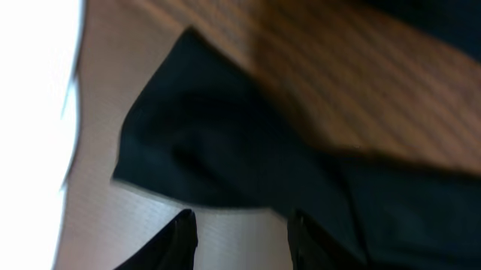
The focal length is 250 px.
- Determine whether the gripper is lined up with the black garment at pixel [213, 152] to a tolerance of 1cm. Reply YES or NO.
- NO
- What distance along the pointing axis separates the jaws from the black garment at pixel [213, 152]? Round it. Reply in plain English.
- It's 8cm.
